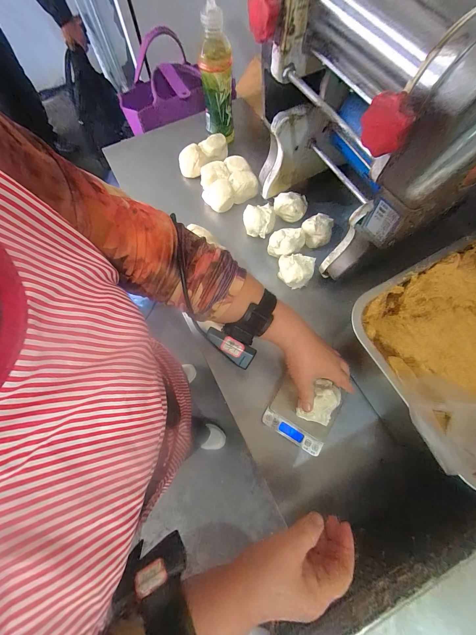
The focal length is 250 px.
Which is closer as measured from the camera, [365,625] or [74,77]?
[365,625]

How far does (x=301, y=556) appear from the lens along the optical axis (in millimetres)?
239

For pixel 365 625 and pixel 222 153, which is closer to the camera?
pixel 365 625

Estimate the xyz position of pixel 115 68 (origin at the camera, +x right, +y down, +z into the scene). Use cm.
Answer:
(-67.2, -136.4, 135.4)

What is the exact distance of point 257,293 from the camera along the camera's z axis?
0.308m

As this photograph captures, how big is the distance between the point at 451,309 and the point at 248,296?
0.294 metres

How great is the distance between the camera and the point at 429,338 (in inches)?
14.66

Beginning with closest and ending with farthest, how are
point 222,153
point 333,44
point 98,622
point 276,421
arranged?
point 98,622 → point 333,44 → point 276,421 → point 222,153

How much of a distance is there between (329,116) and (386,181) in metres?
0.127

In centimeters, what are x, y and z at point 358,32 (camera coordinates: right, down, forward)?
(12.6, -29.8, 25.9)

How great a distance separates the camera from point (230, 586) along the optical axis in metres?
0.229

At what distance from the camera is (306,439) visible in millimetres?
405

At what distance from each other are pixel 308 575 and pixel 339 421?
22.8cm

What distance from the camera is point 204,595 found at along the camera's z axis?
22.9 cm

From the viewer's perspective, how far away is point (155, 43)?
72.3cm

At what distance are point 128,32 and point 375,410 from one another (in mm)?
1257

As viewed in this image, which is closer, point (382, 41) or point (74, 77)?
point (382, 41)

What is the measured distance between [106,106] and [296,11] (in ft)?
5.194

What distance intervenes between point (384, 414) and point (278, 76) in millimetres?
536

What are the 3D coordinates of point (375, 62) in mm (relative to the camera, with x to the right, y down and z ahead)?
(149, -276, 267)

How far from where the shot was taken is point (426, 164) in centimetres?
23.7

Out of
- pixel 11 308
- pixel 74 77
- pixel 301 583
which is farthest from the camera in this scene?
pixel 74 77

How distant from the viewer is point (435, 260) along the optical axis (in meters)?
0.352
